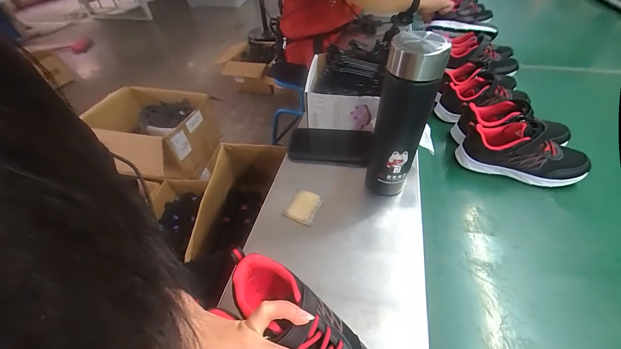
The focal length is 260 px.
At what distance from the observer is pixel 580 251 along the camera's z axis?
36.3 cm

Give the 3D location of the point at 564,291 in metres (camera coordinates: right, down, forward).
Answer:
(0.319, 0.147, 0.330)

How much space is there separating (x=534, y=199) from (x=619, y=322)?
0.605 ft

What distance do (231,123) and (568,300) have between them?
5.721 feet

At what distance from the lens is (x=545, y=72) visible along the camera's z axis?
2.189 feet

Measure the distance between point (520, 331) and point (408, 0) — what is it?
0.786m

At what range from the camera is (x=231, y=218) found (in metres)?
0.890

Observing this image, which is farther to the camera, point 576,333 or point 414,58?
point 576,333

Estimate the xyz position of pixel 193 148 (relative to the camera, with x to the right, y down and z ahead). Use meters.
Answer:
(-0.507, -0.114, 1.141)

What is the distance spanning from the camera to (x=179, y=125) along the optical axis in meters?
1.065

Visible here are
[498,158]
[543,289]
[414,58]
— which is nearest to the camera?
[414,58]

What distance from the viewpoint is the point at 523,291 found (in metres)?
0.333

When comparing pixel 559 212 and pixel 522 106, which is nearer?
pixel 559 212

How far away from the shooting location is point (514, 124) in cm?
45.3

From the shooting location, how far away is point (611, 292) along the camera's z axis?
1.069ft

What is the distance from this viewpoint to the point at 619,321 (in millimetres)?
304

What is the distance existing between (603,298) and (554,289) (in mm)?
50

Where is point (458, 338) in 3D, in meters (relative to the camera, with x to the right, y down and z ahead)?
(0.170, 0.188, 0.302)

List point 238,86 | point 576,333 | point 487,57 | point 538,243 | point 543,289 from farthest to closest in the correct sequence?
point 238,86, point 487,57, point 538,243, point 543,289, point 576,333

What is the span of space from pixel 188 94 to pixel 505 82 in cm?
116.2

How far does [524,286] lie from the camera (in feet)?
1.108

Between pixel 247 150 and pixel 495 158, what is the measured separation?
690 mm

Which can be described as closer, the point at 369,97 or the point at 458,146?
the point at 369,97
